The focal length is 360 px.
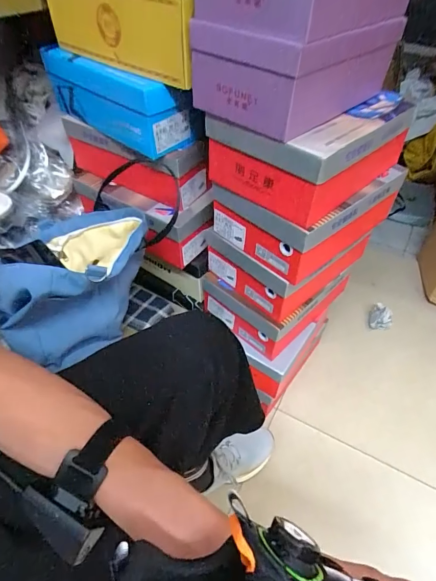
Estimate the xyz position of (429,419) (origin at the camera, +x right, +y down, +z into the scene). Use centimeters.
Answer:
(53.7, 32.7, 91.8)

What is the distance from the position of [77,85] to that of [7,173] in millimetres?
237

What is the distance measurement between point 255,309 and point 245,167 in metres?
0.284

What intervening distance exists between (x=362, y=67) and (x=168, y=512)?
57.7cm

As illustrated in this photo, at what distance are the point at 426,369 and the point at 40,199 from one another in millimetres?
1103

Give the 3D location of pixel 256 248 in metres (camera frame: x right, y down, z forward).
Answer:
(0.067, -0.073, 0.625)

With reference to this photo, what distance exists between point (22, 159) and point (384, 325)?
1.033 meters

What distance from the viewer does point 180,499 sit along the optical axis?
27.7 cm

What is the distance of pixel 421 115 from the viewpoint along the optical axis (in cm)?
147.6

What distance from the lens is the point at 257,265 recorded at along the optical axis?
653mm

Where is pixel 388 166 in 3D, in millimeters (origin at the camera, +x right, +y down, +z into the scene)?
(295, -215, 626)

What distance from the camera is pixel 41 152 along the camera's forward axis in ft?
2.579

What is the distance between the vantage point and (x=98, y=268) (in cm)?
52.0

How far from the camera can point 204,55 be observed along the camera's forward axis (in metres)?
0.477

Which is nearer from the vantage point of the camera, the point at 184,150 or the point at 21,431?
the point at 21,431

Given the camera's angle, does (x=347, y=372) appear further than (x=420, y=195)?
No

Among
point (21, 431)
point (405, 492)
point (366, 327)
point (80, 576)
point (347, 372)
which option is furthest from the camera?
point (366, 327)

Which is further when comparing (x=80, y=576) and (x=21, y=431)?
(x=80, y=576)

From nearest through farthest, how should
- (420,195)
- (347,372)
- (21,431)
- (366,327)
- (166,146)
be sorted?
(21,431), (166,146), (347,372), (366,327), (420,195)

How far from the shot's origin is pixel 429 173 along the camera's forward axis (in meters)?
1.599

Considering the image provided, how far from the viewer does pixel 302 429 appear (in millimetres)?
883

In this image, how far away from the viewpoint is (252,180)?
54.8 cm

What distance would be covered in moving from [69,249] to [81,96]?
283mm
